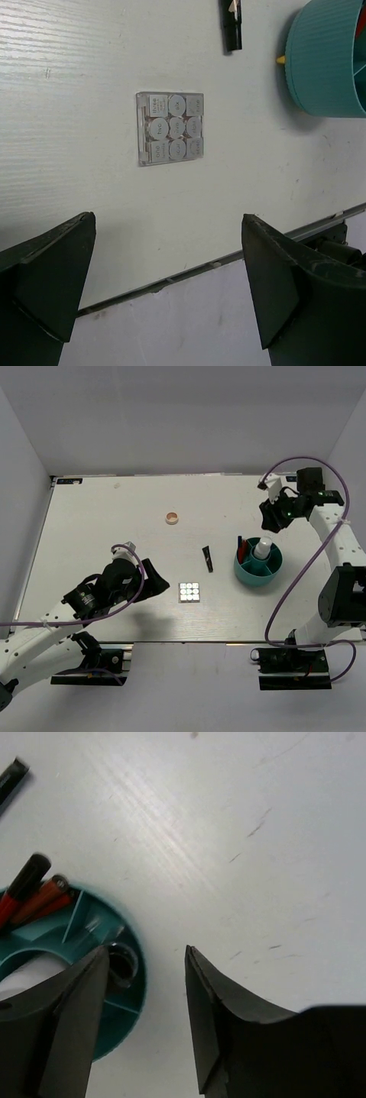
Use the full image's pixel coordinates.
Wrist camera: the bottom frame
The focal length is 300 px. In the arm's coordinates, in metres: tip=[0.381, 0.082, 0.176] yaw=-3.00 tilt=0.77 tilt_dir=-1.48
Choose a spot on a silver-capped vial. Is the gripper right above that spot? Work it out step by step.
Silver-capped vial: at (119, 961)
Spot straight below the gripper: (144, 916)
Offset right in the image ≈ -0.018 m
Offset up in the image ≈ -0.017 m
Image right, in the arm's axes = (cos(yaw), sin(yaw)) = (cos(-3.00), sin(-3.00)) = (-0.990, -0.141)
Image up, in the arm's axes = (-sin(yaw), cos(yaw)) = (0.141, -0.990)
Move = offset right × image right + offset up × image up = -0.018 × (-0.990, -0.141) + (-0.017) × (0.141, -0.990) = (0.015, 0.019) m
New position = tip + move = (0.381, 0.082) + (0.015, 0.019) = (0.396, 0.101) m
Distance to move = √(0.015² + 0.019²) = 0.024 m
Lined up (within 0.02 m)? 0.024 ≥ 0.02, so no
